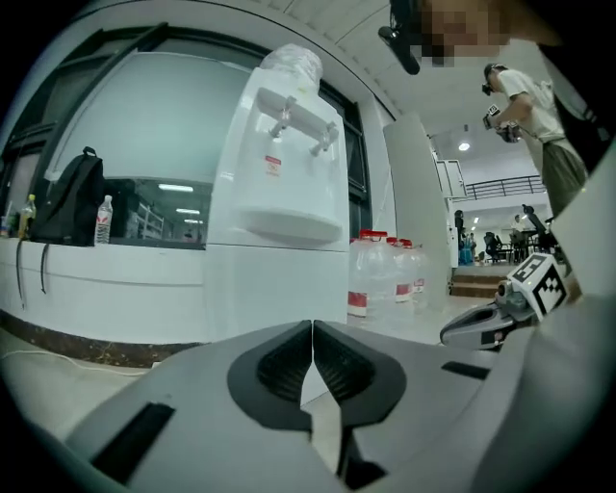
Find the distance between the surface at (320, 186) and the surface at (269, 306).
roughly 28.4 cm

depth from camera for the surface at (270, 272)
Looks like 22.8 cm.

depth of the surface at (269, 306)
22.5 cm from the camera.

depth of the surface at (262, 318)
I'd estimate 21.6 cm.

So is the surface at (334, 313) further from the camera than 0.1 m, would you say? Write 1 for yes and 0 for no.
1

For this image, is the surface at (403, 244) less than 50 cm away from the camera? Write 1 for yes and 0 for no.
0

